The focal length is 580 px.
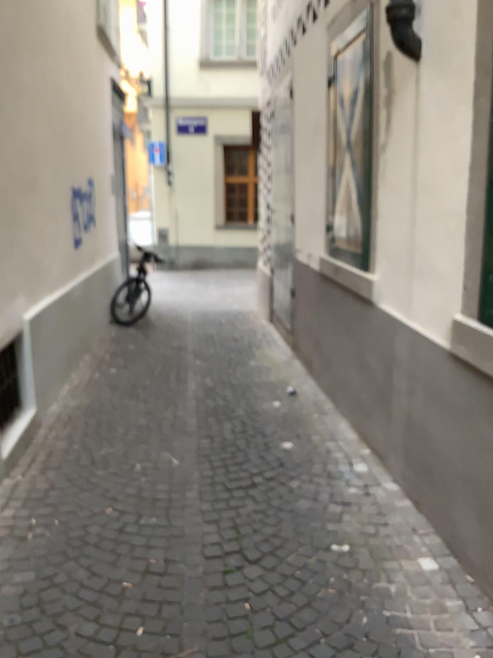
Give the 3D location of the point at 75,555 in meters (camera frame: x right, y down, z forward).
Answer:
(-0.72, 0.96, 2.45)

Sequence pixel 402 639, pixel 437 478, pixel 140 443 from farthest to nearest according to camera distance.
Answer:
1. pixel 140 443
2. pixel 437 478
3. pixel 402 639

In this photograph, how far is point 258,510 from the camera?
2867 millimetres

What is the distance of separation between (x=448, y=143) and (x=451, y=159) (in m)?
0.08

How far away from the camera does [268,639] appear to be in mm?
2013

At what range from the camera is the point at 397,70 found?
2.91 meters

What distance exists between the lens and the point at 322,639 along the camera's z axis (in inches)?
79.0

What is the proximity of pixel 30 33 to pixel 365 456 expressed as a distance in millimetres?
3555

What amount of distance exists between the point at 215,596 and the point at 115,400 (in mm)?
2372

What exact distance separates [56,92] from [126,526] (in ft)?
12.0

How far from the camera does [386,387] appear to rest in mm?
3234

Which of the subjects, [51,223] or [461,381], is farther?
[51,223]

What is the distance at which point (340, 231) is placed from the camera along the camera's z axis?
13.4 ft

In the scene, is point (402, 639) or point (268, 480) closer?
point (402, 639)

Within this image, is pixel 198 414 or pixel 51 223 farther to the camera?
pixel 51 223

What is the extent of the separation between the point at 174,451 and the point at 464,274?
2.06 metres

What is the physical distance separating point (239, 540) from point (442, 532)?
0.89 metres

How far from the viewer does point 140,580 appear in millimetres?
2321

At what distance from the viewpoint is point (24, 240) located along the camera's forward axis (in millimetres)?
3737

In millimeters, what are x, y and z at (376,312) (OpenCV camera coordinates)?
(761, -99, 3432)

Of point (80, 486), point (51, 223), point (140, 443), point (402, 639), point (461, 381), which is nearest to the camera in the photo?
point (402, 639)

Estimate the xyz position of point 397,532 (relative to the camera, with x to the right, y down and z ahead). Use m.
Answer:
(0.68, 0.91, 2.61)

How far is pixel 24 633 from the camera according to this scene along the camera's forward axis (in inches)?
79.0
